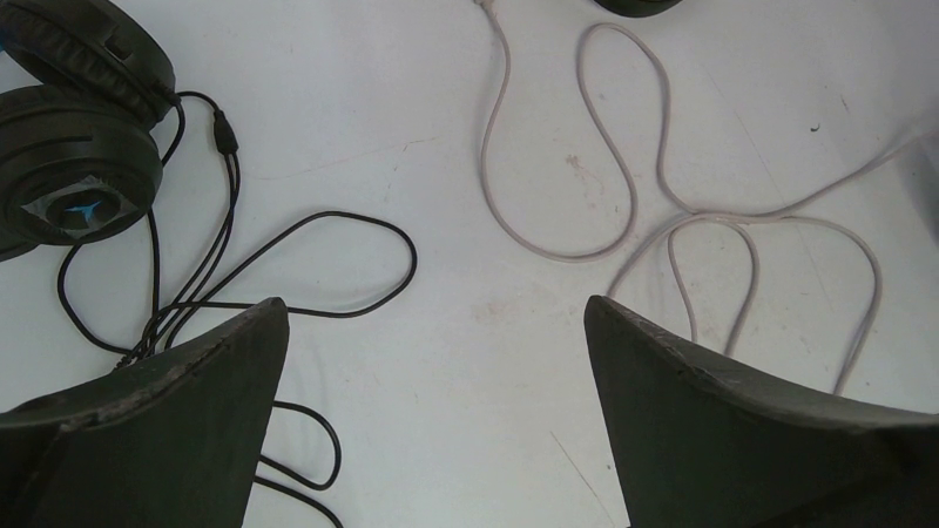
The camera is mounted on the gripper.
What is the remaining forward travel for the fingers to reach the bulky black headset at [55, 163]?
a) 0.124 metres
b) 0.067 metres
a) 0.124 metres
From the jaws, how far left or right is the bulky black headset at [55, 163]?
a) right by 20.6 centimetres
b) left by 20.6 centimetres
b) left by 20.6 centimetres
